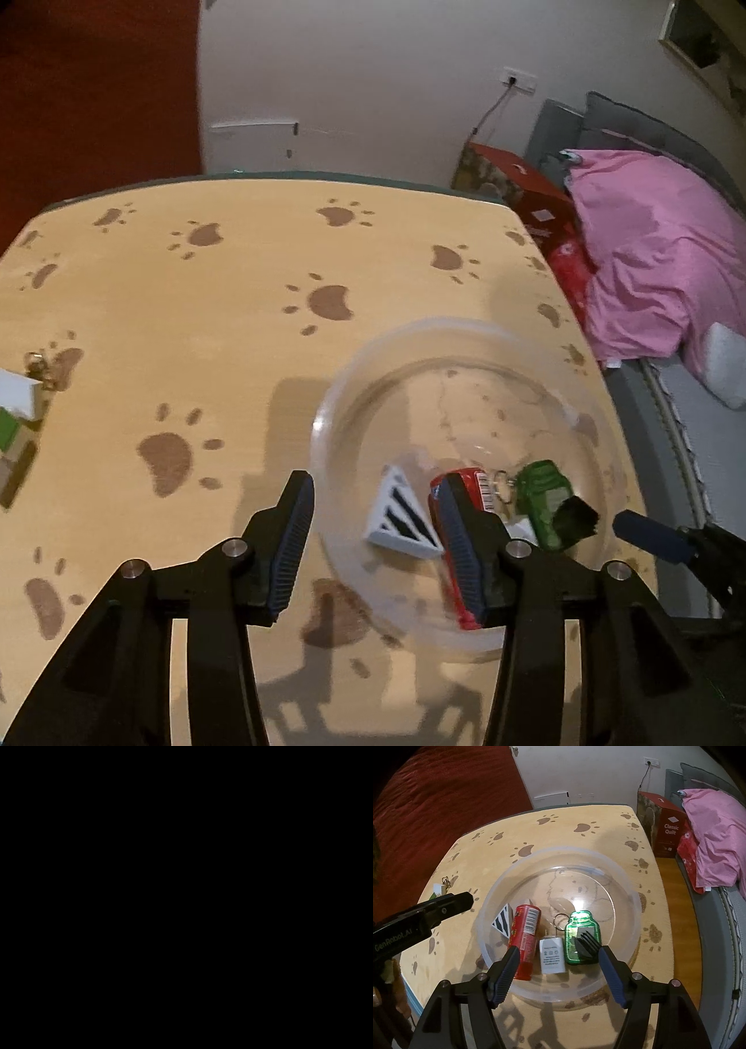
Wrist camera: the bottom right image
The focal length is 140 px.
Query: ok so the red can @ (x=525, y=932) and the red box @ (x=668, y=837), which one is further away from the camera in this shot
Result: the red box
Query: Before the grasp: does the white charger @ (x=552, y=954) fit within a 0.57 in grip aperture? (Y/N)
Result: N
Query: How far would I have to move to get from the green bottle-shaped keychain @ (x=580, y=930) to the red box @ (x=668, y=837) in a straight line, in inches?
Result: approximately 51.4 in
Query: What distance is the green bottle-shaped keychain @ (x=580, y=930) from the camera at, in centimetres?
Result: approximately 16.4 cm
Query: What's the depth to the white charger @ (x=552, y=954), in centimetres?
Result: approximately 15.9 cm
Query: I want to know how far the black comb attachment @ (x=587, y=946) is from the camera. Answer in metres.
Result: approximately 0.146 m
